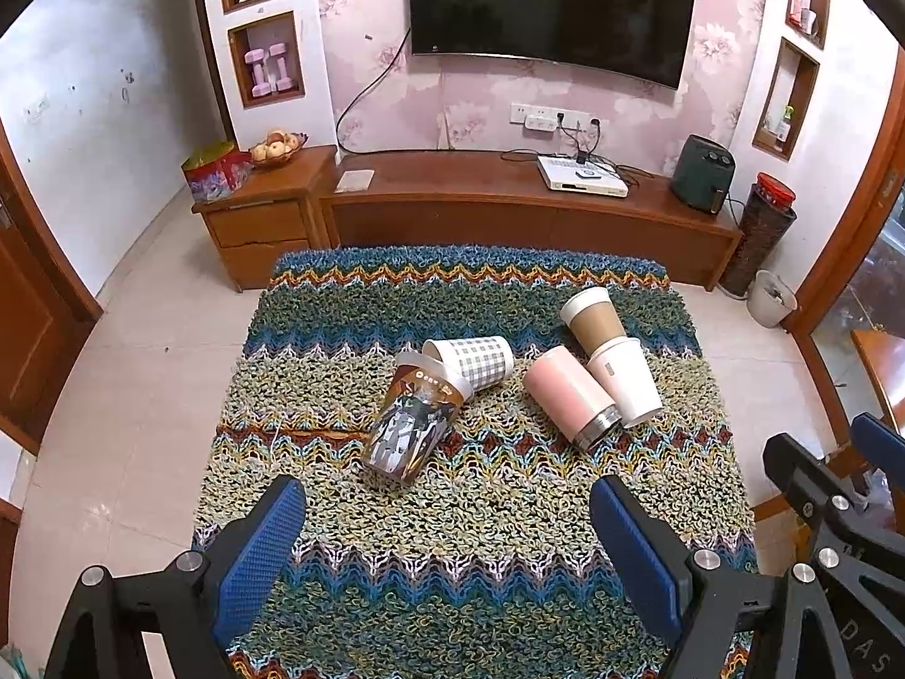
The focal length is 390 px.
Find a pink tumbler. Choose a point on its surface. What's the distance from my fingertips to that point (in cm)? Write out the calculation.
Where the fingertips would meet: pixel (442, 474), depth ≈ 13.1 cm
Pink tumbler: pixel (584, 411), depth ≈ 36.9 cm
Ahead = object depth − fingertip depth = 36.9 − 13.1 = 23.8 cm
Right of the fingertips ≈ 14.1 cm
Down from the fingertips ≈ 0.3 cm
Total distance = √(ahead² + right² + down²) = √(23.8² + 14.1² + 0.3²) = 27.7 cm
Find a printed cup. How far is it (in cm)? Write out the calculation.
Pixel: (426, 394)
Opposite edges: (390, 476), (440, 362)
Size in the image = √((440 − 390)² + (476 − 362)²) = 124 px
Real size ≈ 11.8 cm
Distance = focal length × real size / size in the image = 390 × 11.8 / 124 = 37.1 cm
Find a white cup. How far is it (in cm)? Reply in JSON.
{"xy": [618, 366], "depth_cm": 39.5}
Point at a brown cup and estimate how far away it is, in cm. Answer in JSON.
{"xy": [591, 315], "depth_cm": 44.0}
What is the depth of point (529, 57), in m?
1.062
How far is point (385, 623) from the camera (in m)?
0.307
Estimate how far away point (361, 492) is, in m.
0.385
